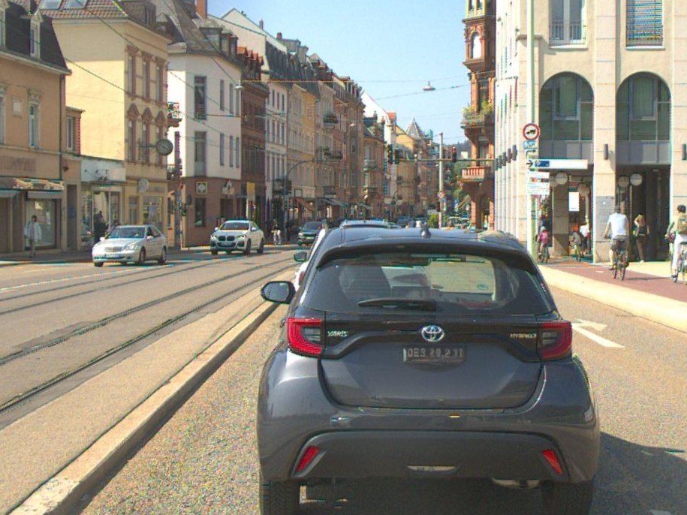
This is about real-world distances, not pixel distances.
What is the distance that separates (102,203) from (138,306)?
46775mm

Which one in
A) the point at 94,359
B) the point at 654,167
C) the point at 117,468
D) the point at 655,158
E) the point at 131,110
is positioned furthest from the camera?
the point at 131,110

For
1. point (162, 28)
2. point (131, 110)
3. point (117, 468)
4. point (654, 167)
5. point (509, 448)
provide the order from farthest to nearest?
point (162, 28), point (131, 110), point (654, 167), point (117, 468), point (509, 448)

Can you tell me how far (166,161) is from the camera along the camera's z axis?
7453 cm

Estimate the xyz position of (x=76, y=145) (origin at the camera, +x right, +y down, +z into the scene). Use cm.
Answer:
(-1319, -529, 6047)

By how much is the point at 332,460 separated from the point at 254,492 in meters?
0.40

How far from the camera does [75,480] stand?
6.79 metres

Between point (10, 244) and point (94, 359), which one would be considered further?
point (10, 244)

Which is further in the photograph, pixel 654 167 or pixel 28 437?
pixel 654 167

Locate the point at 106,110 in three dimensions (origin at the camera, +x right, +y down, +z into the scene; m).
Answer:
(-12.94, -7.69, 66.84)

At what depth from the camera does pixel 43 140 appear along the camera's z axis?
55.7 m

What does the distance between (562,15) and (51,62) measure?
2470 centimetres

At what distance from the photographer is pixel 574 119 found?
44798 mm

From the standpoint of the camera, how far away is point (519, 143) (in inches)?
1762

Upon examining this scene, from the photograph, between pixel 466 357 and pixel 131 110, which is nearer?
pixel 466 357

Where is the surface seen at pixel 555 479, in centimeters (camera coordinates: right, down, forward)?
(103, 102, 584)

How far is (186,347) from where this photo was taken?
1405 cm

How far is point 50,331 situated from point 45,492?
10.3m

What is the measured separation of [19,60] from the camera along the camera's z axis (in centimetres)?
5232

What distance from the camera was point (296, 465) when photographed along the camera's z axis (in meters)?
5.88

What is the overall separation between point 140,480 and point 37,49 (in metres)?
50.4

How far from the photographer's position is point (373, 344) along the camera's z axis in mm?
5979

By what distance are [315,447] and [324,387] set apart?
0.28m
